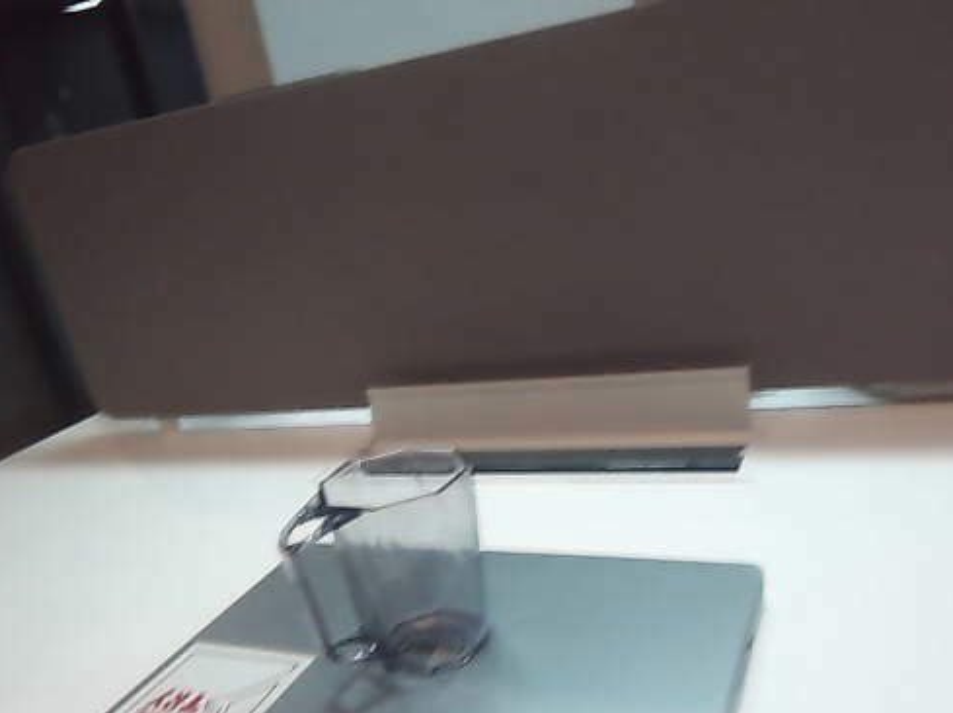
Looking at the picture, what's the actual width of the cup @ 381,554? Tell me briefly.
Best guess: 0.097 m.

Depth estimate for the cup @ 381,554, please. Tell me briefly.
0.436 m or so.

